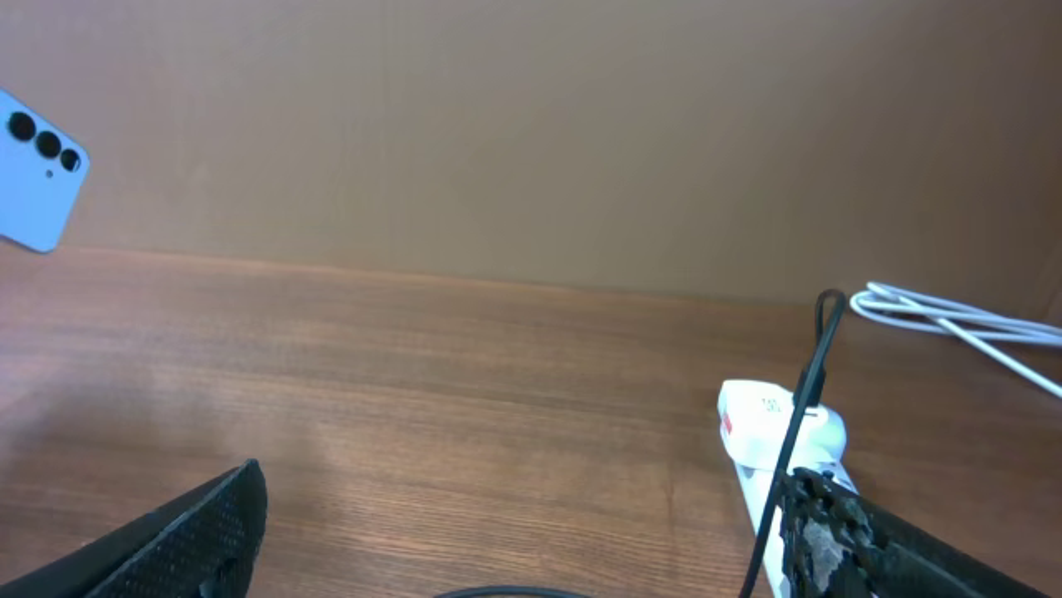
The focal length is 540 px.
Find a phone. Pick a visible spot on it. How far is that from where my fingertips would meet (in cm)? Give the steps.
Where the fingertips would meet: at (524, 495), depth ≈ 9.5 cm
Phone: at (42, 156), depth ≈ 29.0 cm
Forward = object depth − fingertip depth = 29.0 − 9.5 = 19.5 cm
Right of the fingertips ≈ -26.3 cm
Down from the fingertips ≈ -11.2 cm
Distance = √(forward² + right² + down²) = √(19.5² + (-26.3)² + (-11.2)²) = 34.6 cm
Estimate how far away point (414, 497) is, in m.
0.34
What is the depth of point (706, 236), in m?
0.60
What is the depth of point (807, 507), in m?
0.09
